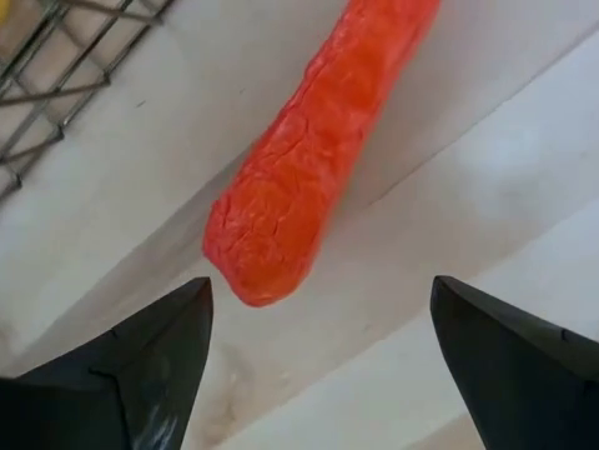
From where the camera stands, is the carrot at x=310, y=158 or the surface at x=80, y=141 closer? carrot at x=310, y=158
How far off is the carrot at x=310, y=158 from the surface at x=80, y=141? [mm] 98
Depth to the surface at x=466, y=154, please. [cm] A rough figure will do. 14
